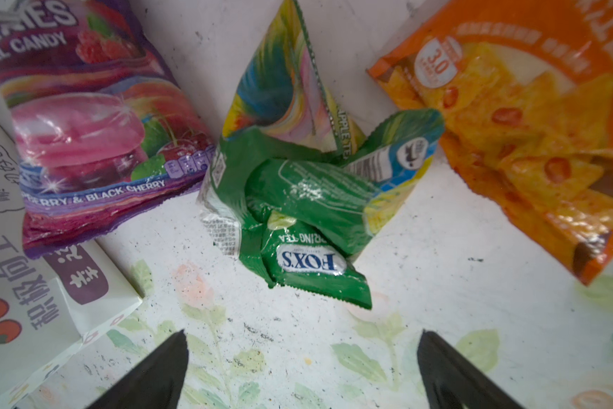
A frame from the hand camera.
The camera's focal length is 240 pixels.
[request] When pixel columns are numbered from the left, which object has the smaller column index, the green packet at [306, 186] or the orange chip packet at [526, 61]?
[reply] The green packet
[request] Suppose the gripper picks items starting from the bottom of the frame and working up. Which of the green packet at [306, 186] or the orange chip packet at [526, 61] does it pick second?
[reply] The orange chip packet
[request] If this image were rotated 180 degrees, on which side of the orange chip packet at [526, 61] would the green packet at [306, 186] be, right or left?
[reply] Right
